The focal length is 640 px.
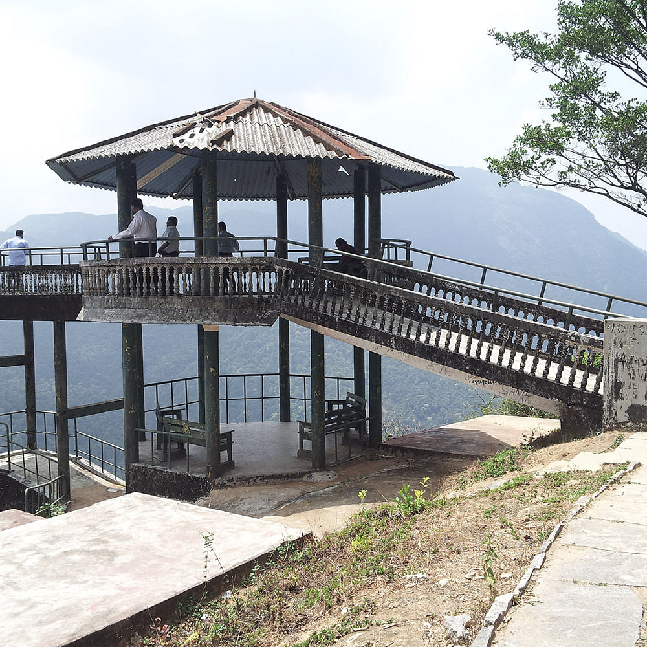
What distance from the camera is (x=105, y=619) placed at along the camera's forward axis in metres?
3.63

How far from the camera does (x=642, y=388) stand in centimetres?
870

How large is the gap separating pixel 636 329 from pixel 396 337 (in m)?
3.77

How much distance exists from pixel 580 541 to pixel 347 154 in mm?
8871

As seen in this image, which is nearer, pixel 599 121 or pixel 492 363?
pixel 492 363

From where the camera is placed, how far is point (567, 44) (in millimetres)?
18516

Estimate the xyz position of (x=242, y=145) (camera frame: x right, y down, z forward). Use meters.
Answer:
(-1.50, -3.29, 11.87)

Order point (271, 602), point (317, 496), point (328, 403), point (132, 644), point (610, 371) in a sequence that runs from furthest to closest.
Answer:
point (328, 403), point (317, 496), point (610, 371), point (271, 602), point (132, 644)

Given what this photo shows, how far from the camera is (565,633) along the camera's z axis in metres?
3.57

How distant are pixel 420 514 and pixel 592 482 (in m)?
1.83

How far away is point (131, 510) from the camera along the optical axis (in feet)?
17.4

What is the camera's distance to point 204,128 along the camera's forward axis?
41.2 feet

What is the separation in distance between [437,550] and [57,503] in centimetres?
1202

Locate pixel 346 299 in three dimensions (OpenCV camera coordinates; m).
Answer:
(0.43, -0.44, 12.09)

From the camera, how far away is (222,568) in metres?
4.28

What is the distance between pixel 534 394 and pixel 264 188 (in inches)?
473

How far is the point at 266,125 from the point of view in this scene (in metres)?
13.3

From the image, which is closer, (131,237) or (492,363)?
(492,363)

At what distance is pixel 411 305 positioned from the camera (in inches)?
435

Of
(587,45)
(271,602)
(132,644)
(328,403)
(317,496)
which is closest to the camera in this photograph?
(132,644)

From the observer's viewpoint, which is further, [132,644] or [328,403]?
[328,403]

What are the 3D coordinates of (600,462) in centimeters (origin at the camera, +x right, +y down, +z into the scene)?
(324, 162, 752)

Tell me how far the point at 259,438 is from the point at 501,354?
305 inches
